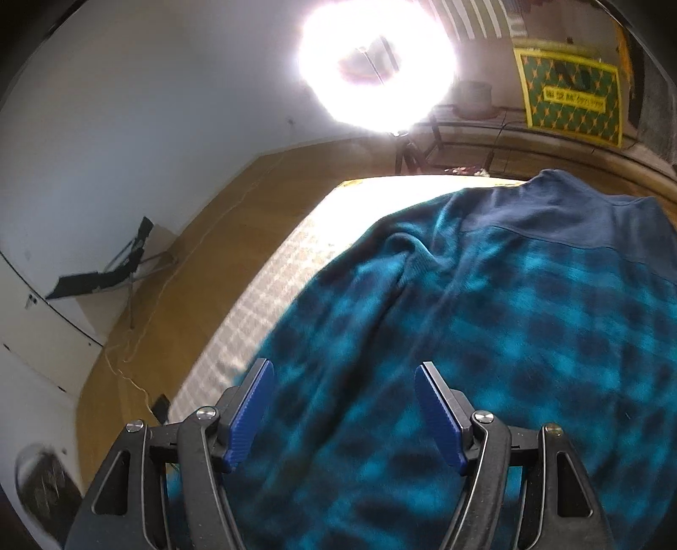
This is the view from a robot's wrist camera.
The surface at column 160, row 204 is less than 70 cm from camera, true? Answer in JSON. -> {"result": false}
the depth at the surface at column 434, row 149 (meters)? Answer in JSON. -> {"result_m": 0.958}
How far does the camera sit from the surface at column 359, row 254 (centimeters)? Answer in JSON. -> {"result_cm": 31.4}
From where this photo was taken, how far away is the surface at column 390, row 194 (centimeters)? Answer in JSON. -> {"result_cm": 41.2}
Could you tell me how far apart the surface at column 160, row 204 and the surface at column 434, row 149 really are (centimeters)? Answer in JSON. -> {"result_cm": 203.2}
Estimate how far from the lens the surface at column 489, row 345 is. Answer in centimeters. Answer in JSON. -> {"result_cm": 18.0}
